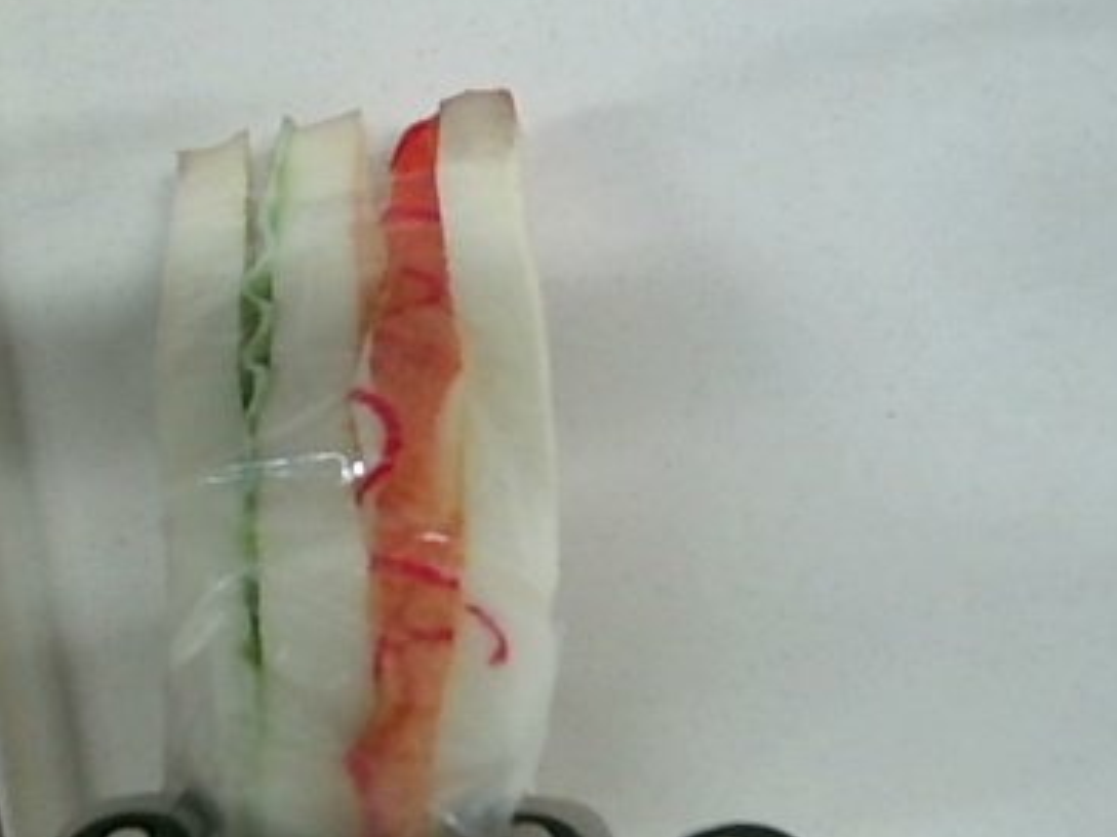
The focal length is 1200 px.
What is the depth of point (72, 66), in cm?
20.0
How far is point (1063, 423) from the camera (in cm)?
20.7
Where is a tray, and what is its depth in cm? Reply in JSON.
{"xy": [933, 72], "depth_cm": 19.8}
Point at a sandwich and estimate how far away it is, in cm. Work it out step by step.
Location: (355, 564)
Opposite edges: (171, 593), (556, 583)
Span in the image = sqrt((556 - 171)**2 + (593 - 583)**2) = 385 px
Physical span ~ 4.4 cm
Depth = focal length * physical span / span in the image = 1200 * 4.4 / 385 = 13.7 cm
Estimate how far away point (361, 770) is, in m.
0.12
